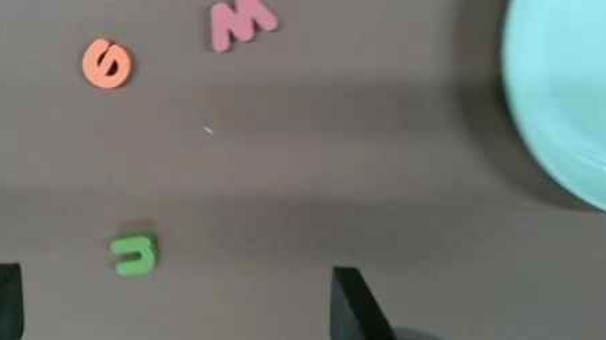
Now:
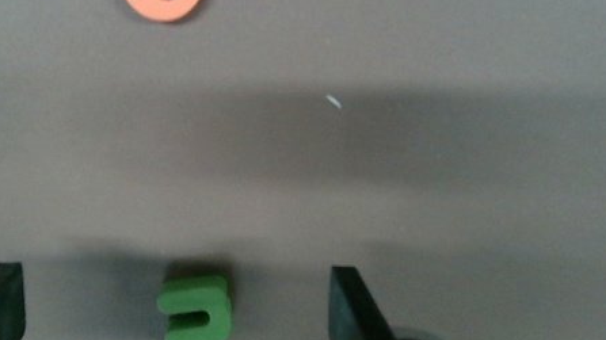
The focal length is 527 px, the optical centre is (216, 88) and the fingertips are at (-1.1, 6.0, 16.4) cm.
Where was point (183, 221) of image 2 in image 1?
[125, 199]
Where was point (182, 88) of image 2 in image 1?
[121, 124]
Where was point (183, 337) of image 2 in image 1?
[127, 267]
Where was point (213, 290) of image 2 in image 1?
[143, 239]
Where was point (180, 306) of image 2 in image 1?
[124, 248]
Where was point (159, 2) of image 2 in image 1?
[105, 77]
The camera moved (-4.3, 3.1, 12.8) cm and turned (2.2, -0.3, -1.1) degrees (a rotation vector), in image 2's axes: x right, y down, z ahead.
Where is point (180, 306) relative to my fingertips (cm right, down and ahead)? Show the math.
In image 1: (124, 248)
Lens distortion: small
Corrected for the turn = (124, 248) rotated by (-2.2, 0.3, 1.1) degrees = (122, 268)
Parallax in x = 122 - 180 = -58 px
Pixels from centre = 122 - 216 = -94 px
Depth = (focal length × move right - pixels from centre × move ahead) / parallax = (527 × (-4.3) - (-94) × 12.8) / (-58) = (-2266.1 - (-1203.2)) / (-58) = -1062.9 / (-58) = 18.3 cm
Right of the camera = (x - centre x) × depth / focal length = (180 - 216) × 18.3 / 527 = -1.3 cm
Down from the camera = (y - centre y) × depth / focal length = (306 - 88) × 18.3 / 527 = 7.6 cm
From the fingertips = (right, down, depth) - fingertips = (-1.3, 7.6, 18.3) - (-1.1, 6.0, 16.4) = (-0.2, 1.6, 1.9) cm
Between the fingers? no
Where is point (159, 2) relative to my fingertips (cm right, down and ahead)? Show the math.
In image 1: (105, 77)
Lens distortion: small
Corrected for the turn = (105, 77) rotated by (-2.2, 0.3, 1.1) degrees = (108, 95)
Parallax in y = 95 - 2 = 93 px
Pixels from centre = 95 - 88 = 7 px
Depth = (focal length × move down - pixels from centre × move ahead) / parallax = (527 × 3.1 - 7 × 12.8) / 93 = (1633.7 - 89.6) / 93 = 1544.1 / 93 = 16.6 cm
Right of the camera = (x - centre x) × depth / focal length = (159 - 216) × 16.6 / 527 = -1.8 cm
Down from the camera = (y - centre y) × depth / focal length = (2 - 88) × 16.6 / 527 = -2.7 cm
From the fingertips = (right, down, depth) - fingertips = (-1.8, -2.7, 16.6) - (-1.1, 6.0, 16.4) = (-0.7, -8.7, 0.2) cm
Between the fingers? no
